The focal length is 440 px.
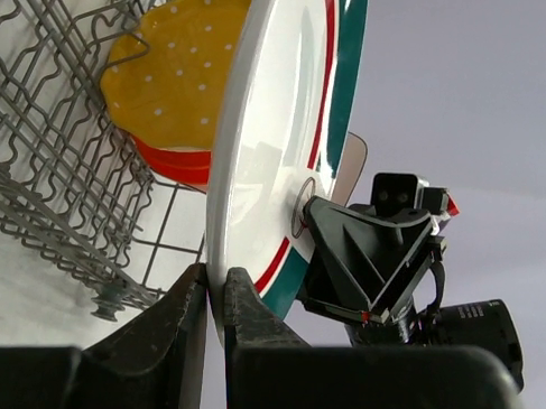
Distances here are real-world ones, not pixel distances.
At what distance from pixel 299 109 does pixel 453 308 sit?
0.736 ft

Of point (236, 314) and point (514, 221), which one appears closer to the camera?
point (236, 314)

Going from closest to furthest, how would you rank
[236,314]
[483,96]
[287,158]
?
[236,314]
[287,158]
[483,96]

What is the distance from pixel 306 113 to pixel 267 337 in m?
0.171

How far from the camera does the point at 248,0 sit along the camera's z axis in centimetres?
44.9

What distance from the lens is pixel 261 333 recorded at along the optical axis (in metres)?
0.085

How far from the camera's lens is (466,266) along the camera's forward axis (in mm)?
905

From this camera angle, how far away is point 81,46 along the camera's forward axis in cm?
38.5

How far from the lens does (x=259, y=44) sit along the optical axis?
11.7cm

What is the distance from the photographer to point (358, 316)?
0.940 ft

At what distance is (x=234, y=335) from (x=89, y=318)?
44.5 cm

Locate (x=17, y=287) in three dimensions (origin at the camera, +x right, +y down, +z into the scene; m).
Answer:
(-0.216, 0.070, 0.349)

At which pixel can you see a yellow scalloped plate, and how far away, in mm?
(177,76), 423 mm

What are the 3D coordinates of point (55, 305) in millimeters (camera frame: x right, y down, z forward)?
(-211, 98, 404)

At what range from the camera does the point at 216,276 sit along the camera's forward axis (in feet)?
0.415

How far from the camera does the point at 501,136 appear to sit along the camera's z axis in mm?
806

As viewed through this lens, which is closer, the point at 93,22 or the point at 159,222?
the point at 93,22

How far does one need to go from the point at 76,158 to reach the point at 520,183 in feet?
2.820

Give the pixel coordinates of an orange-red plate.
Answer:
[177,164]
